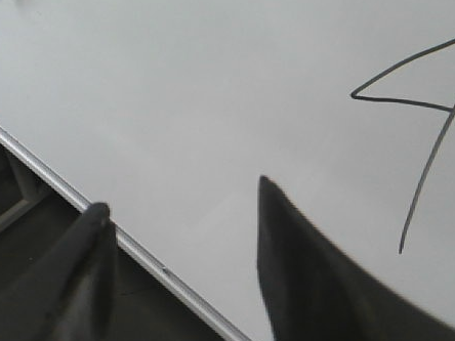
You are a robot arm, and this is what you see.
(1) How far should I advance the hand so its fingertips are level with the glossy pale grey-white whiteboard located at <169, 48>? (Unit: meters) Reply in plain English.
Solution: Only counting the approach direction, the glossy pale grey-white whiteboard located at <169, 48> is forward of the fingertip plane by 0.351 meters.
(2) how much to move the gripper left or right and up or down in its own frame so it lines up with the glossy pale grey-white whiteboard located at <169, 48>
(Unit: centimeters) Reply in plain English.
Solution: To line the gripper up with the glossy pale grey-white whiteboard located at <169, 48> in its own frame, it should move 1.4 centimeters left and 4.9 centimeters down.
